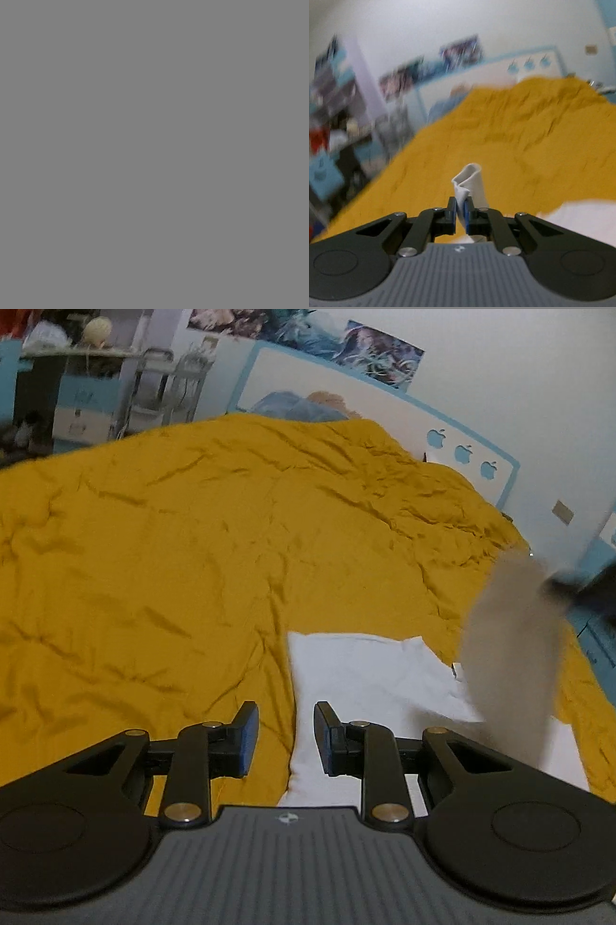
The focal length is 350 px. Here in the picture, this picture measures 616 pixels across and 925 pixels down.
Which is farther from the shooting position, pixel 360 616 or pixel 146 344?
pixel 146 344

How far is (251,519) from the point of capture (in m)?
0.635

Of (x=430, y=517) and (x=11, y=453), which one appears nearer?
(x=430, y=517)

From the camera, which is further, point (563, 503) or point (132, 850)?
point (563, 503)

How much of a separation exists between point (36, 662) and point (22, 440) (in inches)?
94.50

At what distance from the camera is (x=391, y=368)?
1544mm

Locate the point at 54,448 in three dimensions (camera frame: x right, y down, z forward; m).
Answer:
(-1.456, -1.008, 1.502)

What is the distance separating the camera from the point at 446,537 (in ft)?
3.384

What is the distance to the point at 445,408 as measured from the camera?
5.284 feet

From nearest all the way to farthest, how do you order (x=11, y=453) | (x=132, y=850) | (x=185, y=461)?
(x=132, y=850) < (x=185, y=461) < (x=11, y=453)

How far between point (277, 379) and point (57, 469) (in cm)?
157.9

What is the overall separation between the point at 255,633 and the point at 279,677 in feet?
0.210

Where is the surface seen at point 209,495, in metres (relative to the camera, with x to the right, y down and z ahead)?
(-0.192, -0.240, 0.649)

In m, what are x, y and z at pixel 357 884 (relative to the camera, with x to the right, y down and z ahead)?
(0.009, 0.042, 0.044)

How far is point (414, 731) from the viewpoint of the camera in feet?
1.179

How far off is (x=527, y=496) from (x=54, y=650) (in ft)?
7.584

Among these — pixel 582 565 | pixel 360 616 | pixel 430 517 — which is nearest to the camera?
pixel 360 616

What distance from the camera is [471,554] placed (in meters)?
1.013

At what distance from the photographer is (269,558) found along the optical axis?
21.09 inches

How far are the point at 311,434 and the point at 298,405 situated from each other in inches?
9.39

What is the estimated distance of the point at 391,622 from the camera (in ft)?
1.750

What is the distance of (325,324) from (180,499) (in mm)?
1678

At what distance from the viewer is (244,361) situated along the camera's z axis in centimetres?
162.1
